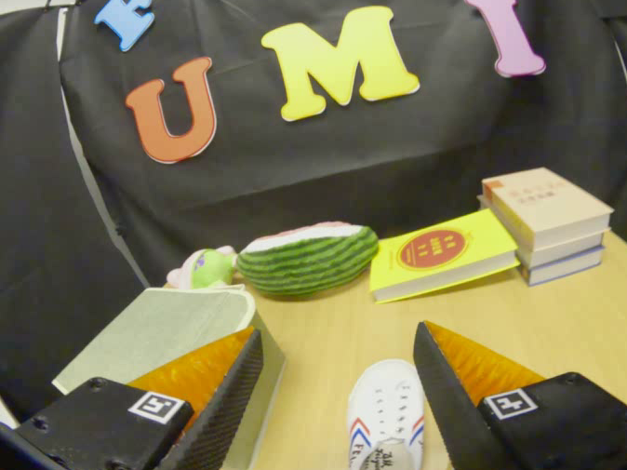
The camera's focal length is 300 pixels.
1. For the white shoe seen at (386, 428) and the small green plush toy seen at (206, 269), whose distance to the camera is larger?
small green plush toy
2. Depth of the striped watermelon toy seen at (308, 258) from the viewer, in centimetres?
57.4
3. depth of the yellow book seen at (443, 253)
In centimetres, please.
55.3
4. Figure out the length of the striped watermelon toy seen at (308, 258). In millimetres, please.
299
